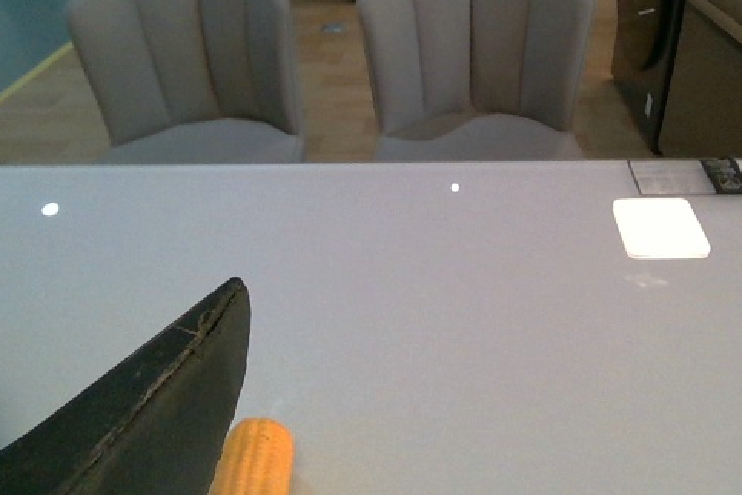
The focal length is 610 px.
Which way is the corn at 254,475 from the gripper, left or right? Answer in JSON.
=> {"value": "left"}
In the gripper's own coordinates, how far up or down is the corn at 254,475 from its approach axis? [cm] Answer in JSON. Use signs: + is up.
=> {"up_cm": -28.7}
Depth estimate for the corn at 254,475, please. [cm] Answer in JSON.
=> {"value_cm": 37.9}
